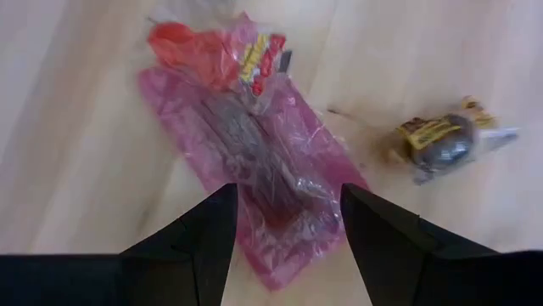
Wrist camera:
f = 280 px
1. Of the two ends of the x-interval covering the pink packet located at (255, 161) and the brown wrapped sweet located at (445, 140), which, right or left, is set by the pink packet located at (255, 161)?
Left.
2. Printed on a clear overhead transparency and flipped over, which side of the pink packet located at (255, 161) would the brown wrapped sweet located at (445, 140) show up on, right or left?
Left.
